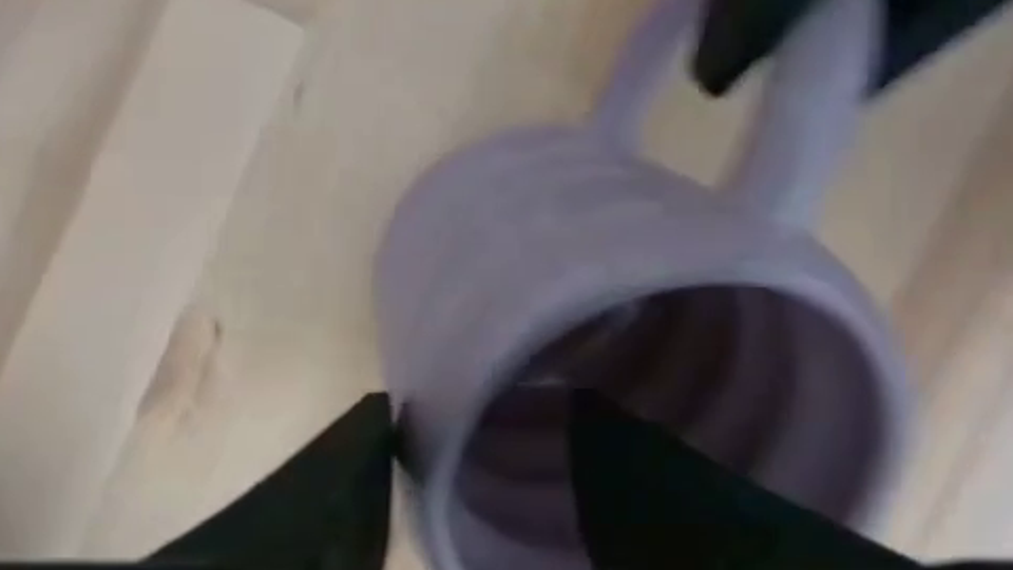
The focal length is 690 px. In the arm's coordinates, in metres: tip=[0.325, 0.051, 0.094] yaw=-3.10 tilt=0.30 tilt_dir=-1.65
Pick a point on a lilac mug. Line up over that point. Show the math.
Lilac mug: at (623, 239)
Going straight down, the gripper lands at: (446, 339)
Error right in the image ≈ 0.017 m
Error up in the image ≈ 0.027 m
Image right, in the arm's axes = (cos(yaw), sin(yaw)) = (cos(-3.10), sin(-3.10)) = (-0.999, -0.042)
Image up, in the arm's axes = (-sin(yaw), cos(yaw)) = (0.042, -0.999)
Move = error right * image right + error up * image up = 0.017 * (-0.999, -0.042) + 0.027 * (0.042, -0.999) = (-0.016, -0.028) m
New position = tip + move = (0.325, 0.051) + (-0.016, -0.028) = (0.309, 0.023) m
Length of the move = sqrt((-0.016)^2 + (-0.028)^2) = 0.032 m
Lined up to begin with (within 0.02 m)? 0.032 >= 0.02, so no
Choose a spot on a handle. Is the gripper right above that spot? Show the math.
Handle: at (805, 123)
Going straight down, the gripper lands at: (446, 339)
Error right in the image ≈ 0.044 m
Error up in the image ≈ 0.044 m
Image right, in the arm's axes = (cos(yaw), sin(yaw)) = (cos(-3.10), sin(-3.10)) = (-0.999, -0.042)
Image up, in the arm's axes = (-sin(yaw), cos(yaw)) = (0.042, -0.999)
Move = error right * image right + error up * image up = 0.044 * (-0.999, -0.042) + 0.044 * (0.042, -0.999) = (-0.042, -0.046) m
New position = tip + move = (0.325, 0.051) + (-0.042, -0.046) = (0.283, 0.005) m
Length of the move = sqrt((-0.042)^2 + (-0.046)^2) = 0.062 m
Lined up (within 0.02 m)? 0.062 >= 0.02, so no
